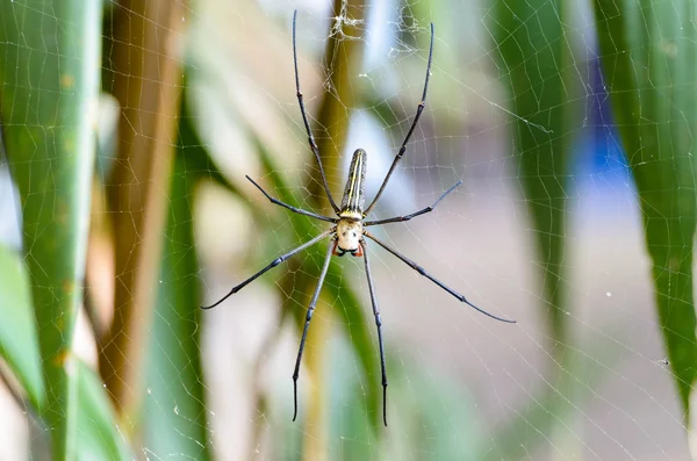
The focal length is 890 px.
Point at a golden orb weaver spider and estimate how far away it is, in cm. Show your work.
Pixel: (354, 230)
Endpoints: (386, 425), (431, 24)
Apparent size = √((431 - 386)² + (425 - 24)²) = 404 px
Real size ≈ 16.5 cm
Depth = focal length × real size / apparent size = 890 × 16.5 / 404 = 36.3 cm
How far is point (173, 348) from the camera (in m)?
0.321
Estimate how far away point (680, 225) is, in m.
0.269
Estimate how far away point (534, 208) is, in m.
0.293
